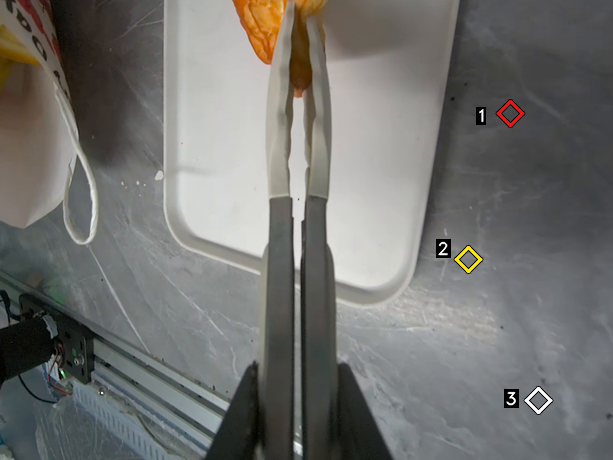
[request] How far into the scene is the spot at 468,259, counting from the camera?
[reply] 178 millimetres, roughly.
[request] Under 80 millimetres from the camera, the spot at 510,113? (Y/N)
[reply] N
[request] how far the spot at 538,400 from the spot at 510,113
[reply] The distance is about 146 millimetres.
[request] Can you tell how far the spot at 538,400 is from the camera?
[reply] Roughly 175 millimetres from the viewpoint.
